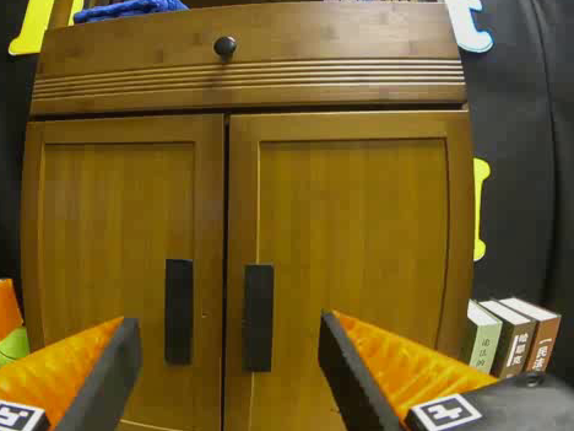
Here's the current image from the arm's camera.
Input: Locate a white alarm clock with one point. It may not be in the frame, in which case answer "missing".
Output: missing
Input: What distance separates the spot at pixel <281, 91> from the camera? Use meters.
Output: Close to 0.436 meters.
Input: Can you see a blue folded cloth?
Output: Yep
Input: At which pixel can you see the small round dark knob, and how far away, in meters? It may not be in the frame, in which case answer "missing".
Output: <225, 48>, 0.418 meters
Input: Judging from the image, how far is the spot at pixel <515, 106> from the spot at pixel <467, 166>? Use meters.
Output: It comes to 0.795 meters.
